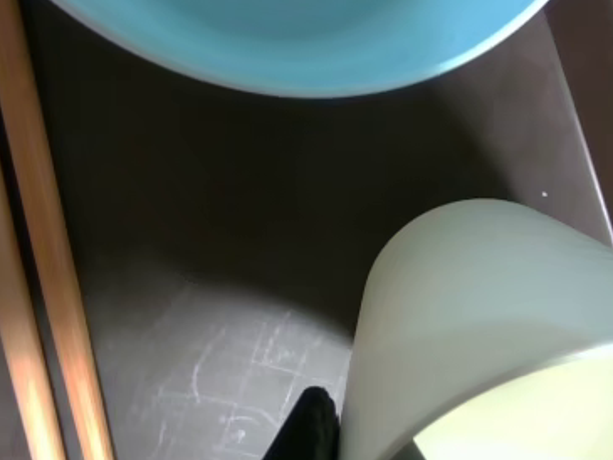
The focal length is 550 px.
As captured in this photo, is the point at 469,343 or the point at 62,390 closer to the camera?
the point at 469,343

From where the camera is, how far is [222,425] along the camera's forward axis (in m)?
0.146

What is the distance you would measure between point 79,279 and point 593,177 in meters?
0.142

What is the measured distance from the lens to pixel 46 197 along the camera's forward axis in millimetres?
128

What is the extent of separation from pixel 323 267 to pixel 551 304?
0.076m

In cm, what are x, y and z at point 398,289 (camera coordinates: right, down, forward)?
(1.9, 1.2, 11.0)

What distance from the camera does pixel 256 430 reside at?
0.484 ft

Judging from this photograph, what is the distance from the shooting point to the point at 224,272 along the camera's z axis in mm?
140

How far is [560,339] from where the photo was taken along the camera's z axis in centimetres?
6.3

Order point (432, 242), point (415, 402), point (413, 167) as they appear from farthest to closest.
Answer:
1. point (413, 167)
2. point (432, 242)
3. point (415, 402)

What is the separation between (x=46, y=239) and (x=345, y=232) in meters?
0.072

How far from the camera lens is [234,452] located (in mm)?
148

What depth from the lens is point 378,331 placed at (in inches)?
3.91

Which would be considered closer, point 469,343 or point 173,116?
point 469,343

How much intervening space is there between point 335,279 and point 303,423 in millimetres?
68

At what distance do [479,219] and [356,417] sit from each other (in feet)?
0.225

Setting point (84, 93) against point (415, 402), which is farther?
point (84, 93)

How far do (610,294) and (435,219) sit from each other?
0.065 m

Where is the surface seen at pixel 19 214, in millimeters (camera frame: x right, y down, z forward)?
(-66, -4, 130)

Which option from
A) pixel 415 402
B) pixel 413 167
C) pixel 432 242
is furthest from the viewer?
pixel 413 167

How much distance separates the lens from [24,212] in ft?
0.426

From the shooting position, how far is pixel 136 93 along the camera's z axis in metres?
0.129

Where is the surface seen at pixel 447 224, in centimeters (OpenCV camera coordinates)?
(3.4, -0.1, 12.9)
